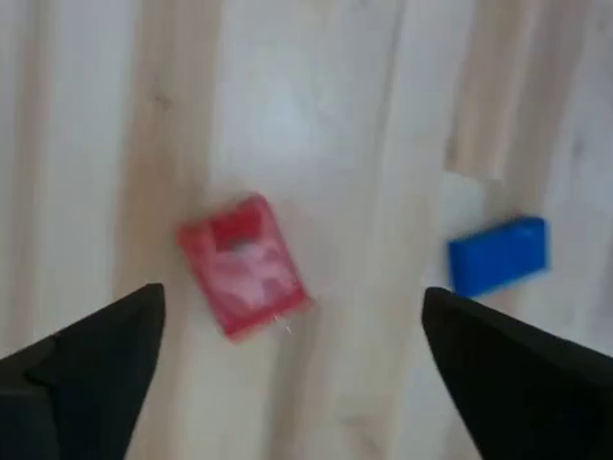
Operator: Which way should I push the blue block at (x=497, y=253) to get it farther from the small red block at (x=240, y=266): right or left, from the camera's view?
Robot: right
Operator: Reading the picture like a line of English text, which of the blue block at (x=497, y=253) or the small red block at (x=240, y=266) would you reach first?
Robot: the small red block
